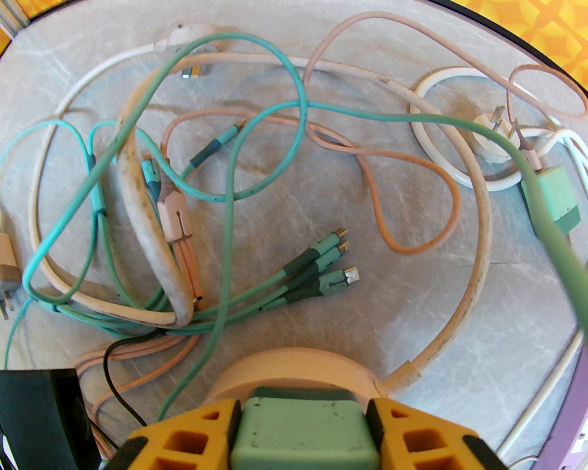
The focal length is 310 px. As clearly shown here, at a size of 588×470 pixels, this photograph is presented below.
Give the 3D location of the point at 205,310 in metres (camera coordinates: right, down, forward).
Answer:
(-0.047, 0.030, 0.153)

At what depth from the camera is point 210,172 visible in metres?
0.164

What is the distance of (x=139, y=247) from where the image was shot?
0.523 feet

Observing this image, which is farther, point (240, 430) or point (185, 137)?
point (185, 137)

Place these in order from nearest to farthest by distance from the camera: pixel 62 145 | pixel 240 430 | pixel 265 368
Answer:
pixel 240 430 < pixel 265 368 < pixel 62 145

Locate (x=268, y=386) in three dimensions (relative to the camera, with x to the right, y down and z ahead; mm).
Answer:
(-10, 48, 103)

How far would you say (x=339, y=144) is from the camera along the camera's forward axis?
0.168 m

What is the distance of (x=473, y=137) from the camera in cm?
14.9

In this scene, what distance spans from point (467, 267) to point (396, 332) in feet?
0.195

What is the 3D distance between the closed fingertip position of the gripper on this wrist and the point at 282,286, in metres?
0.072

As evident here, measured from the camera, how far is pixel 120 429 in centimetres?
14.7

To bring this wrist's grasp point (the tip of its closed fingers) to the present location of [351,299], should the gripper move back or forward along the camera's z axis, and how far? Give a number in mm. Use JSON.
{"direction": "forward", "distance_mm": 70}

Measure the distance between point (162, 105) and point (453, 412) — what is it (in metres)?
0.271

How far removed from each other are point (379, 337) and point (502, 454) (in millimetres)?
151

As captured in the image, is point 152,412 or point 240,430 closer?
point 240,430

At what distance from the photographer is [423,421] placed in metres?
0.070

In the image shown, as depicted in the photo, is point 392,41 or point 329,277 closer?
point 329,277

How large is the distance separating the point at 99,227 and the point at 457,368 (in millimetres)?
229

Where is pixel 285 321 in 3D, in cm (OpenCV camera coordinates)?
(-0.5, 3.6, 15.8)

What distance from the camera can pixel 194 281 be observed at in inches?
5.79

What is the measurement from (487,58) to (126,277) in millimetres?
324

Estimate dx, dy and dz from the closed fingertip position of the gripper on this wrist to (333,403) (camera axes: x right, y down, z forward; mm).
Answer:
(9, -3, -6)

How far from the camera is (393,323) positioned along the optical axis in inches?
6.26

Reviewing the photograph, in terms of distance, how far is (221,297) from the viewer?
0.156m

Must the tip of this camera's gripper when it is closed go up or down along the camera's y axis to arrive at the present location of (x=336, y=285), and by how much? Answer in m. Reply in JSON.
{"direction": "up", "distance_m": 0.032}

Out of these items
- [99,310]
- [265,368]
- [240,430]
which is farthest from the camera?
[99,310]

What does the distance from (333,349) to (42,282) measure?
19.9 cm
